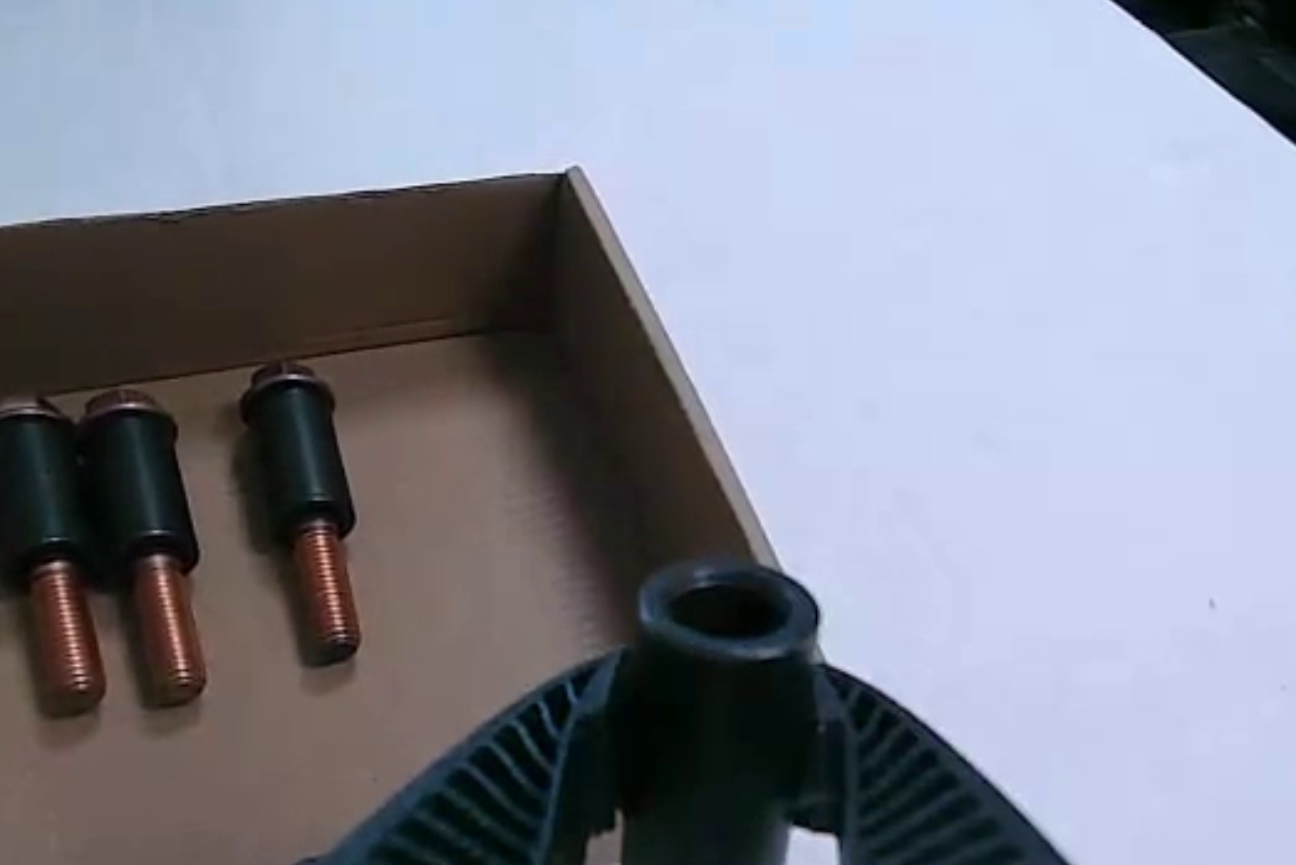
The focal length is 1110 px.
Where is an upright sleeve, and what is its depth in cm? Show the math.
Location: (722, 767)
Edge pixels: (618, 744), (818, 744)
Apparent size = 818 − 618 = 200 px
Physical size ≈ 2.2 cm
Distance from the camera = focal length × physical size / apparent size = 1110 × 2.2 / 200 = 12.2 cm
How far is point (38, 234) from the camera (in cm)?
23.1
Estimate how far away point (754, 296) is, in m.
0.327
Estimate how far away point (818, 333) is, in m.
0.321
